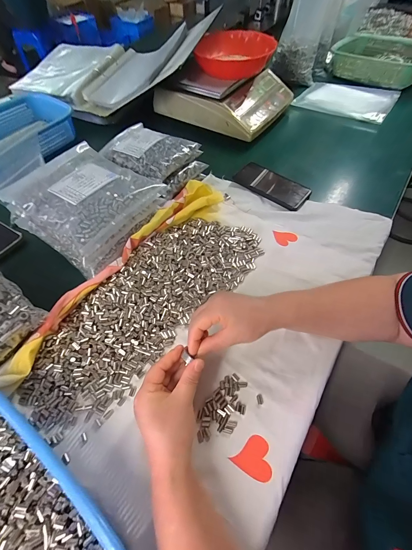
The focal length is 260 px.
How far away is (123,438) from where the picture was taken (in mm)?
324

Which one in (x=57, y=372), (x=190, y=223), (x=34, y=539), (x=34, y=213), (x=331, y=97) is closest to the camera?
(x=34, y=539)

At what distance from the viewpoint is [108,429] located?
0.330 metres

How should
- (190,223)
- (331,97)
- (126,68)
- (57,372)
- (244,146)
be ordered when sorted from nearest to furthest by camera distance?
1. (57,372)
2. (190,223)
3. (244,146)
4. (331,97)
5. (126,68)

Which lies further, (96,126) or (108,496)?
(96,126)

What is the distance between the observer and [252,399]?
0.341m

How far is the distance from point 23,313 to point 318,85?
990 mm

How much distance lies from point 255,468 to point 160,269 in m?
0.304

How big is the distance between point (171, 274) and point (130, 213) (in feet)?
0.414

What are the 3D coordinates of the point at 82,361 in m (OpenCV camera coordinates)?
(-0.174, 0.122, 0.365)

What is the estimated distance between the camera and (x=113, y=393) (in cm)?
35.2

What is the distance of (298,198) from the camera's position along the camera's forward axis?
1.778ft

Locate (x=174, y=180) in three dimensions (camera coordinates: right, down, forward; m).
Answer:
(-0.064, -0.192, 0.527)

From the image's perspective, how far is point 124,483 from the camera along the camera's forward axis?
297 millimetres

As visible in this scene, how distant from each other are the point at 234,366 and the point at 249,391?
0.038 meters

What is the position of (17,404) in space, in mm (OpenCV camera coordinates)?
(-254, 175, 349)

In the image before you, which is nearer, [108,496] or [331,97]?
[108,496]

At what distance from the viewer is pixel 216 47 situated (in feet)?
2.386

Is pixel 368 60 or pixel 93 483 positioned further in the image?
pixel 368 60

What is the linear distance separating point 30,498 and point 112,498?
0.082m

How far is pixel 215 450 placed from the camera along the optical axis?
31.2 centimetres

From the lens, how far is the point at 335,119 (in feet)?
2.429

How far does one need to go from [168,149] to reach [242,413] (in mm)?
482
